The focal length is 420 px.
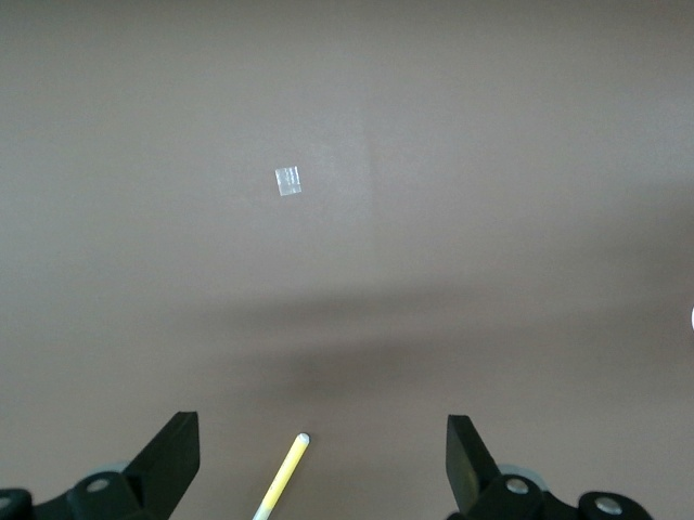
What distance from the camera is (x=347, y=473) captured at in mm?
505

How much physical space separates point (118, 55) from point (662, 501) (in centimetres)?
82.5

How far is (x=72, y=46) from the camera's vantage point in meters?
0.44

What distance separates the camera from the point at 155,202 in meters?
0.46

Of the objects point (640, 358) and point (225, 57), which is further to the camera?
point (640, 358)

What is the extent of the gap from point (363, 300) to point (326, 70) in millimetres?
256

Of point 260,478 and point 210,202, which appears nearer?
point 210,202

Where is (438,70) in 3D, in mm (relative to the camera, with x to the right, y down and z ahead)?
(96, -212, 457)

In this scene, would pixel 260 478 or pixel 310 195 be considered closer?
pixel 310 195

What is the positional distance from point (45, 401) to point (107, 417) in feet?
0.24

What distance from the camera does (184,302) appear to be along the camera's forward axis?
0.48 meters

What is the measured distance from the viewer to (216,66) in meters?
0.45

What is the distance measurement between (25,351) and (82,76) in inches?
12.37

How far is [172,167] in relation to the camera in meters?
0.46

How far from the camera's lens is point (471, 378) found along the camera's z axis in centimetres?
49.7

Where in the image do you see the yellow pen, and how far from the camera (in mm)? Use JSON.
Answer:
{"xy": [280, 479], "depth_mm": 491}

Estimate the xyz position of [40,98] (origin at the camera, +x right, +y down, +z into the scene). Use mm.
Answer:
(-331, -178, 445)

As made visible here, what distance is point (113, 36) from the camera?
0.44 meters
